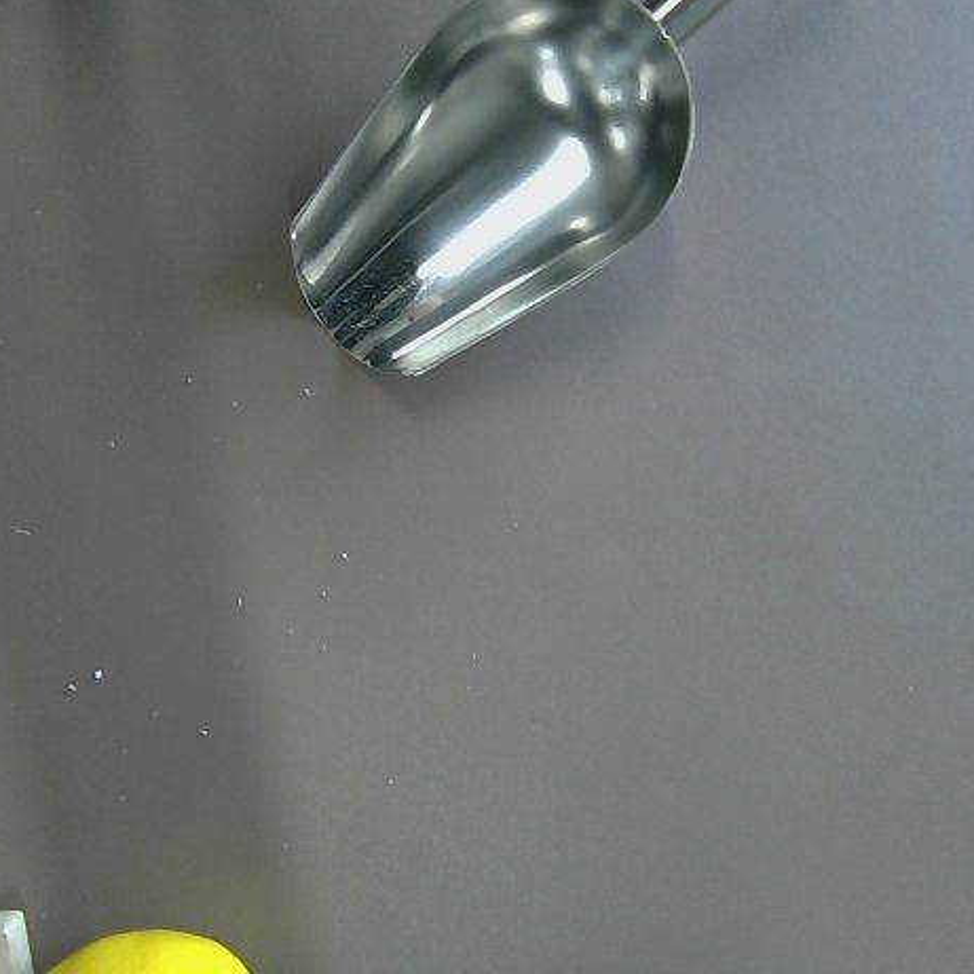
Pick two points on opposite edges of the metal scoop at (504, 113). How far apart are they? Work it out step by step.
True size ≈ 9.7 cm
Edge pixels: (422, 49), (648, 227)
Size in the image = √((648 − 422)² + (227 − 49)²) = 288 px
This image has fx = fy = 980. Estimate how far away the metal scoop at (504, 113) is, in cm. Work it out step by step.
Depth = focal length × true size ÷ size in the image = 980 × 9.7 ÷ 288 = 33.0 cm
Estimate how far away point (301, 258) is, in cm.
35.0
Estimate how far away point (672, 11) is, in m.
0.317
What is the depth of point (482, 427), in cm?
36.6
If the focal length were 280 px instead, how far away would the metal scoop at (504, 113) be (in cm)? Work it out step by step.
Depth = focal length × true size ÷ size in the image = 280 × 9.7 ÷ 288 = 9.4 cm
